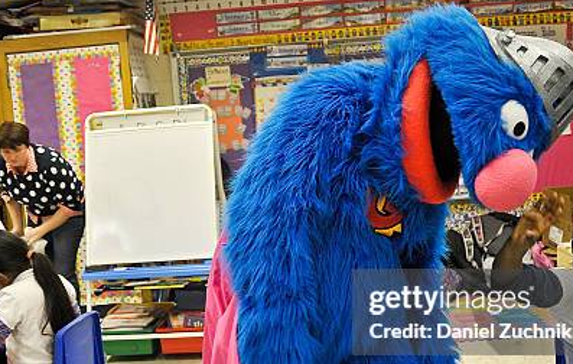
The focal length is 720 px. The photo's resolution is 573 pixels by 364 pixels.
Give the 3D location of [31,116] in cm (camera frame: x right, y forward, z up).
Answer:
(-164, 459, 42)

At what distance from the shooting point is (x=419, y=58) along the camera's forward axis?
125 centimetres

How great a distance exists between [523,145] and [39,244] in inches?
121

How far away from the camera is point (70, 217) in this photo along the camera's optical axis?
3.89m

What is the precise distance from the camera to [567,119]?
1.28 metres

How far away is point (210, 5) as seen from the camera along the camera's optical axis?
481cm

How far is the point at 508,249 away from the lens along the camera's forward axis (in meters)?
1.64

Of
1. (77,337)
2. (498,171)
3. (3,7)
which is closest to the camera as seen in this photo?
(498,171)

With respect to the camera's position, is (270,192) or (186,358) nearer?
(270,192)

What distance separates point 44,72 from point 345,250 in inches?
145

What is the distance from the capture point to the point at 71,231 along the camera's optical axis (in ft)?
13.0

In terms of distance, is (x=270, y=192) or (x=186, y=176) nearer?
(x=270, y=192)

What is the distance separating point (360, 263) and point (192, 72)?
12.1ft

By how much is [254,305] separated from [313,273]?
0.41ft

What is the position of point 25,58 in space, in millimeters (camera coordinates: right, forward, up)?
(-1646, 4523, 776)

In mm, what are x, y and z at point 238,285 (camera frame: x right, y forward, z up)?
(-87, 1302, -189)

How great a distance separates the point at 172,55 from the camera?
485cm

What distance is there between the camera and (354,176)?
1.30 metres

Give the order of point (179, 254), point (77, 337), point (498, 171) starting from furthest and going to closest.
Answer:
1. point (179, 254)
2. point (77, 337)
3. point (498, 171)

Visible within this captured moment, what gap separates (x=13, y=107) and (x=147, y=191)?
4.20 ft

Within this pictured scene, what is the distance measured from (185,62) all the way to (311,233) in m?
3.72

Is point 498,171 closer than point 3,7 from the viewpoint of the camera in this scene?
Yes

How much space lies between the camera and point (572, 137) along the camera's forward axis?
472 centimetres
